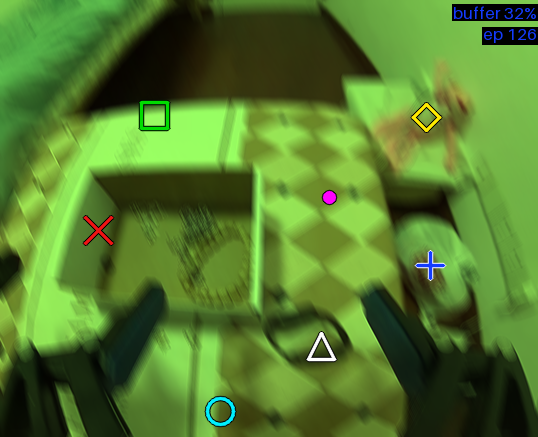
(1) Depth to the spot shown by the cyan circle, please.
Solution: 18.6cm
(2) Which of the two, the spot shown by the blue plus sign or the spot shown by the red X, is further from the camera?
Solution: the spot shown by the blue plus sign
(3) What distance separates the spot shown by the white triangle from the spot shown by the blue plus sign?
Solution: 46.3cm
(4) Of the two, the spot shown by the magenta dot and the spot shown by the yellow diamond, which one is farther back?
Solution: the spot shown by the yellow diamond
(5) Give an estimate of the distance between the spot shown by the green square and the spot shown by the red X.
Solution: 21.3cm
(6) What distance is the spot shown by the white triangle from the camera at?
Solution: 21.9cm
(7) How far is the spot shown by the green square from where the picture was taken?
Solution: 35.8cm
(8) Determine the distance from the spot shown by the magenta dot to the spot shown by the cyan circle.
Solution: 25.4cm
